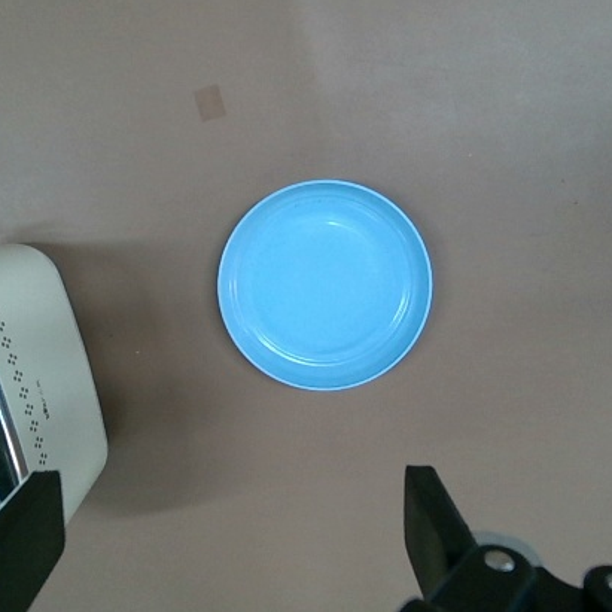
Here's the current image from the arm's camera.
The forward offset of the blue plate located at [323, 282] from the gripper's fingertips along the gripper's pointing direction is 0.39m.
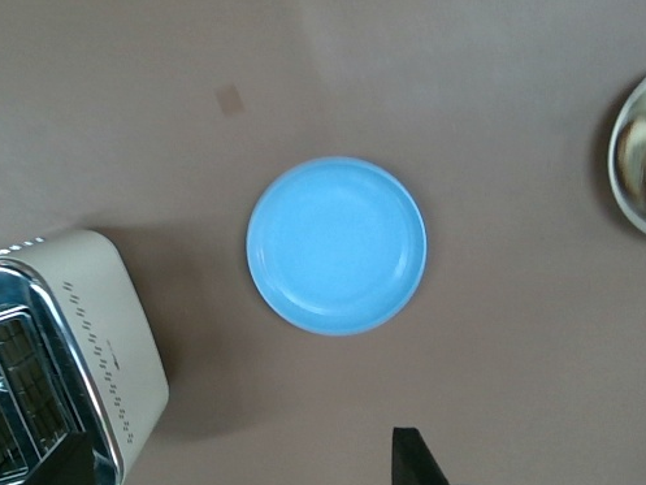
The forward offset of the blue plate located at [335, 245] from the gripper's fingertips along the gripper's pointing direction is 0.41m.
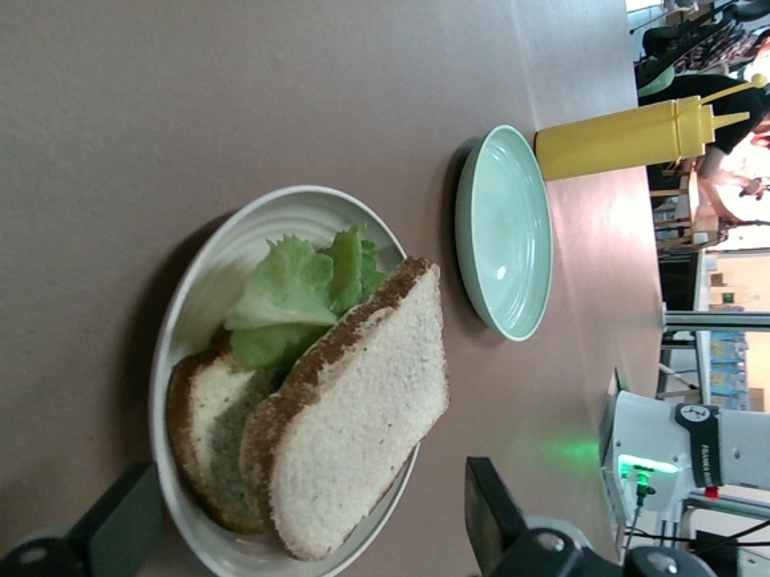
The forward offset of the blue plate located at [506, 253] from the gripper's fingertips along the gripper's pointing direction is 0.36m.
